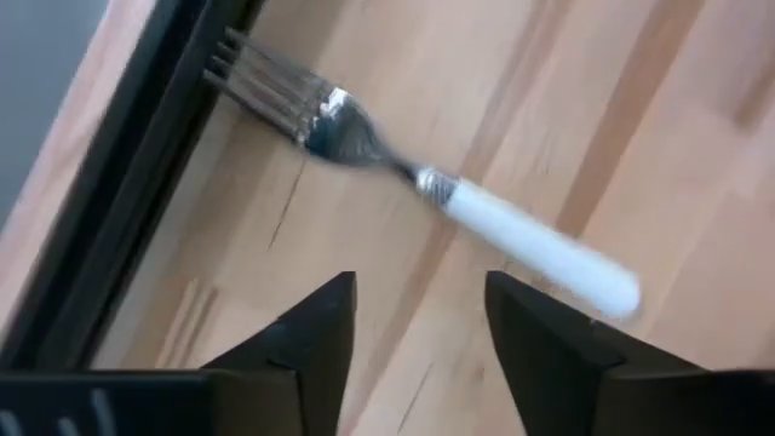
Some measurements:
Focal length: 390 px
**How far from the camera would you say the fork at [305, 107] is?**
12.4 centimeters.

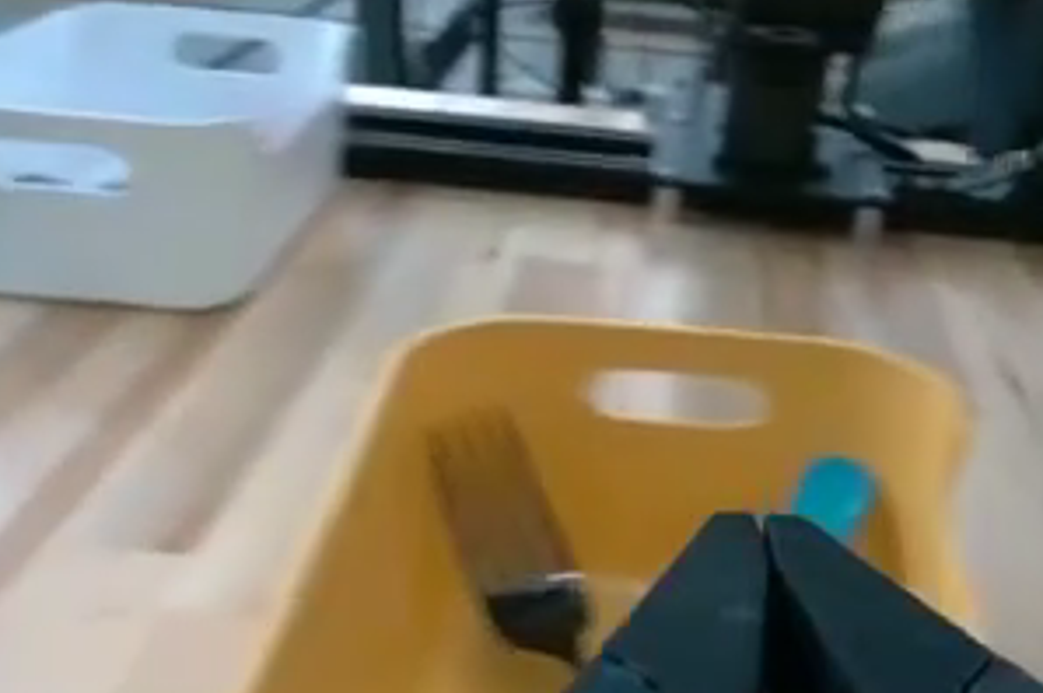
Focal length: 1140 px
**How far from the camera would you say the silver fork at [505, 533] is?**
29.9 centimeters.

